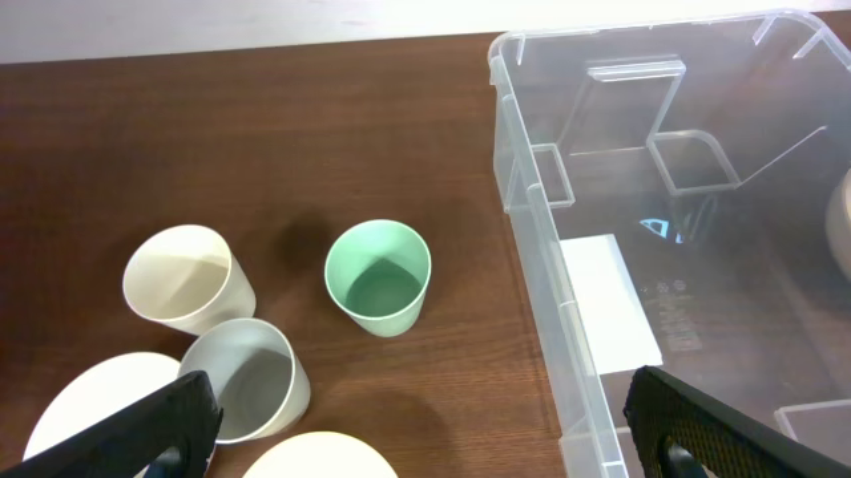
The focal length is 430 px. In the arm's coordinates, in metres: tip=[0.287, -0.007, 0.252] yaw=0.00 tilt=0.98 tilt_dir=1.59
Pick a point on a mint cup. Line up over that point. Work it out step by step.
Mint cup: at (379, 258)
Going straight down, the gripper lands at: (430, 461)
Gap right in the picture ≈ -0.045 m
Gap up in the picture ≈ 0.153 m
Picture right, in the arm's axes = (cos(yaw), sin(yaw)) = (cos(0.00), sin(0.00)) = (1.000, 0.000)
Picture up, in the arm's axes = (-sin(yaw), cos(yaw)) = (0.000, 1.000)
Move = gap right × picture right + gap up × picture up = -0.045 × (1.000, 0.000) + 0.153 × (0.000, 1.000) = (-0.045, 0.153) m
New position = tip + move = (0.287, -0.007) + (-0.045, 0.153) = (0.242, 0.146) m
Distance to move = √((-0.045)² + 0.153²) = 0.159 m
Lined up before moving (within 0.02 m)? 0.159 ≥ 0.02, so no
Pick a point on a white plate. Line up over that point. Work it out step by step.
White plate: at (321, 453)
Going straight down, the gripper lands at: (430, 461)
Gap right in the picture ≈ -0.078 m
Gap up in the picture ≈ 0.002 m
Picture right, in the arm's axes = (cos(yaw), sin(yaw)) = (cos(0.00), sin(0.00)) = (1.000, 0.000)
Picture up, in the arm's axes = (-sin(yaw), cos(yaw)) = (0.000, 1.000)
Move = gap right × picture right + gap up × picture up = -0.078 × (1.000, 0.000) + 0.002 × (0.000, 1.000) = (-0.078, 0.002) m
New position = tip + move = (0.287, -0.007) + (-0.078, 0.002) = (0.209, -0.005) m
Distance to move = √((-0.078)² + 0.002²) = 0.078 m
Lined up before moving (within 0.02 m)? 0.078 ≥ 0.02, so no
